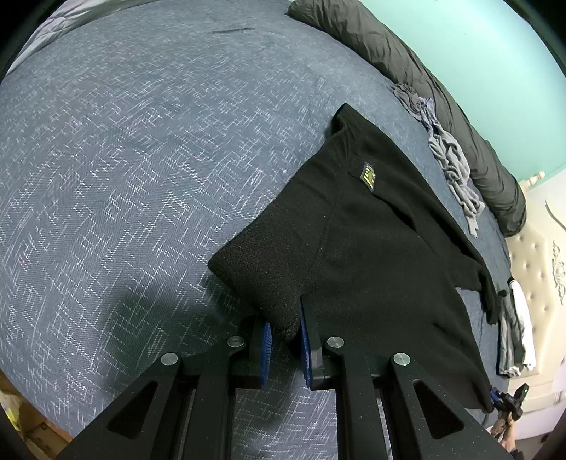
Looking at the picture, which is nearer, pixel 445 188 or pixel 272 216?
pixel 272 216

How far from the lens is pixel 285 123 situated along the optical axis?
0.757ft

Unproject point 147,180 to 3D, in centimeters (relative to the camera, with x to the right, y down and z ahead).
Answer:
(-10.1, -4.5, 13.4)

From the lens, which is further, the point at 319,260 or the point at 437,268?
the point at 437,268

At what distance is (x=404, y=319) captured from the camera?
219 mm

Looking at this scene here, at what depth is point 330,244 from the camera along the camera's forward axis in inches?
7.59

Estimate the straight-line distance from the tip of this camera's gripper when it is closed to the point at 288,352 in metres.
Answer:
0.05

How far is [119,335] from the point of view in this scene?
95mm

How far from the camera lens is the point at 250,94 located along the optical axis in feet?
0.73

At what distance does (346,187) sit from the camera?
0.23 m

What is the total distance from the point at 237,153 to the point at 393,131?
16.01 inches

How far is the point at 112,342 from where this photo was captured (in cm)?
9.1

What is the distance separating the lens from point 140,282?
0.373ft

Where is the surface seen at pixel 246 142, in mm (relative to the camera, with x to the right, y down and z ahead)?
(-36, -96, 194)

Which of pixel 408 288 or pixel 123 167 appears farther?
pixel 408 288

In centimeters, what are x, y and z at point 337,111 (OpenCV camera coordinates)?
(8.1, -19.8, 28.3)

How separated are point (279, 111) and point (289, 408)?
0.31 m

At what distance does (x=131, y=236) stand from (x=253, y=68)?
0.29m

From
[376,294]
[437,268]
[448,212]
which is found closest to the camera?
[376,294]

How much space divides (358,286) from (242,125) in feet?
0.65

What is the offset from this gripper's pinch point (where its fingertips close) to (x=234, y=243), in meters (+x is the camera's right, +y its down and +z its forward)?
(-0.029, -0.033, -0.003)

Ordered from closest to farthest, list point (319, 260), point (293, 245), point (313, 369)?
point (313, 369)
point (293, 245)
point (319, 260)

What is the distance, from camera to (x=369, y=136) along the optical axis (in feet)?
0.94

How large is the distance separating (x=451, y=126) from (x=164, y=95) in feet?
3.56

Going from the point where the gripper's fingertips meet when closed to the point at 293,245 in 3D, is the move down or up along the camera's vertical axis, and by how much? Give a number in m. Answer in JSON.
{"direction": "up", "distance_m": 0.032}

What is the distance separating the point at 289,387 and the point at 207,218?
0.457ft

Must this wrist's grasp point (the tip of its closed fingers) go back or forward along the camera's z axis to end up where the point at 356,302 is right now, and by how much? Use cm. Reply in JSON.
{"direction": "forward", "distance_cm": 5.9}
